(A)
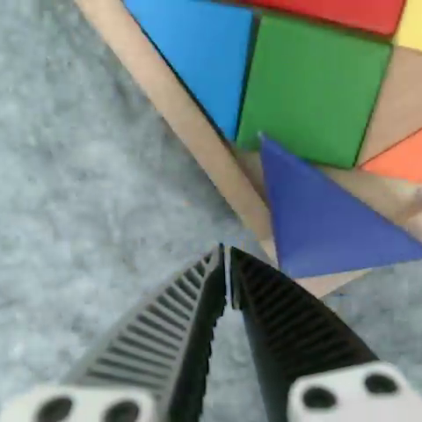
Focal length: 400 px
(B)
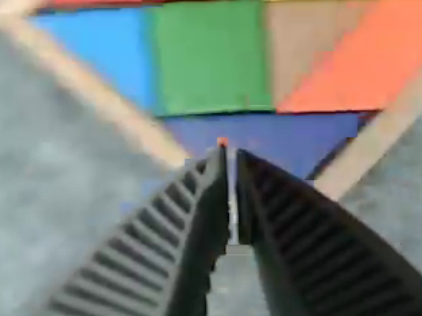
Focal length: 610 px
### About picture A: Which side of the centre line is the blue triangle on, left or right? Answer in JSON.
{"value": "right"}

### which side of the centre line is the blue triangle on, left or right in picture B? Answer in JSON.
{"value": "left"}

